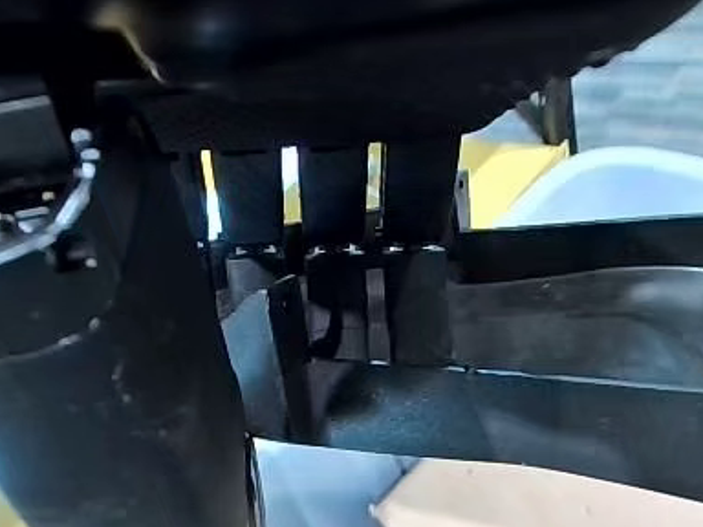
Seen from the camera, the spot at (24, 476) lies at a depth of 2 in.
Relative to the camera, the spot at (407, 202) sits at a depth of 4 in.
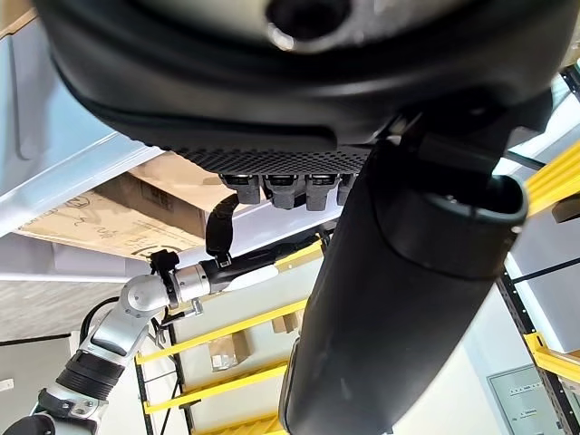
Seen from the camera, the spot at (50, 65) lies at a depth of 13 in.
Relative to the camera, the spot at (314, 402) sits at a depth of 3 in.
